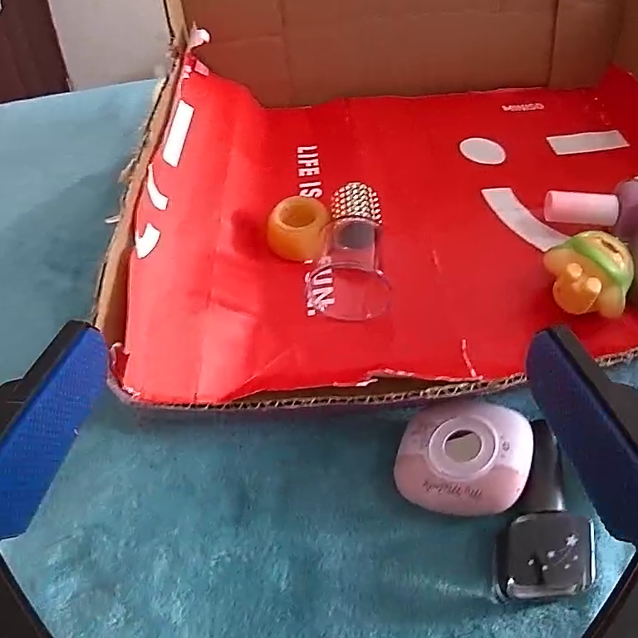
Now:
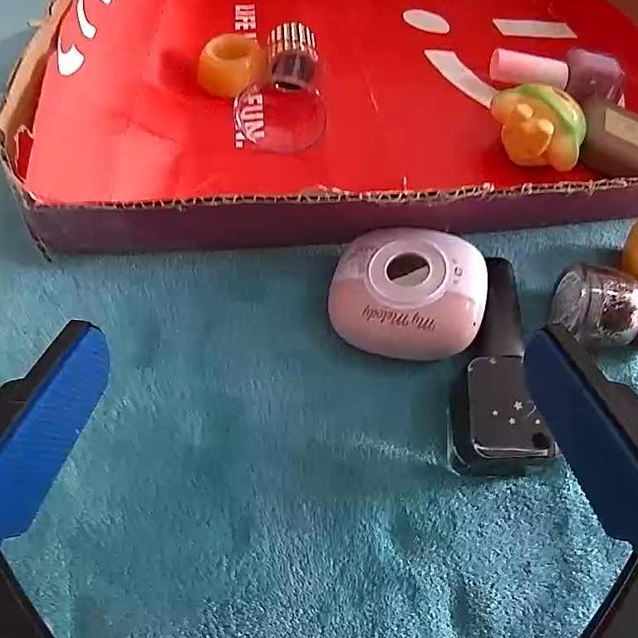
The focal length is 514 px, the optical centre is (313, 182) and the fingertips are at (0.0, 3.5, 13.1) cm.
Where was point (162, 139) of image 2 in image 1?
[239, 313]
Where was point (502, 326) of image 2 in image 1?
[544, 481]
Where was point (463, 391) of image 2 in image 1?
[506, 543]
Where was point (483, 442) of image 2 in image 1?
[522, 583]
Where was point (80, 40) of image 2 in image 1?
[154, 215]
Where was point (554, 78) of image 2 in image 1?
[604, 217]
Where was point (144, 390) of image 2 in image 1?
[237, 544]
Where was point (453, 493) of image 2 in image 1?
[494, 620]
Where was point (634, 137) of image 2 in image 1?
out of view
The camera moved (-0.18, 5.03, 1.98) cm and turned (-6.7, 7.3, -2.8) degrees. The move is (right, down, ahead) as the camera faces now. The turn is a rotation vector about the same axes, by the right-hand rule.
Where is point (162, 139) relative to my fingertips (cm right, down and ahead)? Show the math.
In image 1: (239, 313)
Lens distortion: small
Without the rotation = (239, 313) rotated by (6.7, -7.3, 2.8) degrees = (168, 248)
Parallax in y = 248 - 139 = 109 px
Pixels from centre = 248 - 182 = 66 px
Depth = (focal length * move down - pixels from centre * move ahead) / parallax = (514 * 5.03 - 66 * 1.98) / 109 = (2585.42 - 130.68) / 109 = 2454.74 / 109 = 22.5 cm
Right of the camera: about -6.9 cm
Down from the camera: about -2.0 cm
From the fingertips = (right, down, depth) - fingertips = (-6.9, -2.0, 22.5) - (0.0, 3.5, 13.1) = (-6.9, -5.5, 9.4) cm
If I closed now, would that point be between the fingertips? no
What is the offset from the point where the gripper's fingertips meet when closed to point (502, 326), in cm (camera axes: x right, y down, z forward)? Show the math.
In image 1: (544, 481)
Lens distortion: too large to triangulate
Depth: about 15.6 cm
Right of the camera: about 6.2 cm
Down from the camera: about 4.7 cm
From the fingertips = (right, down, depth) - fingertips = (6.2, 4.7, 15.6) - (0.0, 3.5, 13.1) = (6.2, 1.2, 2.5) cm
If I closed now, would that point be between the fingertips? no
